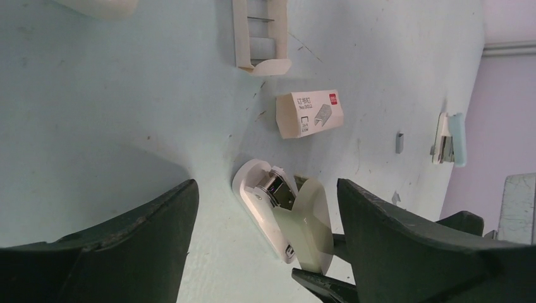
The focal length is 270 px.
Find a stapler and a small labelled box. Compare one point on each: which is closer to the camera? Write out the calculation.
Stapler: at (449, 148), depth ≈ 53.2 cm
Small labelled box: at (310, 113), depth ≈ 18.4 cm
Depths: 18.4 < 53.2
Closer: small labelled box
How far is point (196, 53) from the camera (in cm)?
13.9
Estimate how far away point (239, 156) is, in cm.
17.4
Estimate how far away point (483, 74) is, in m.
0.775
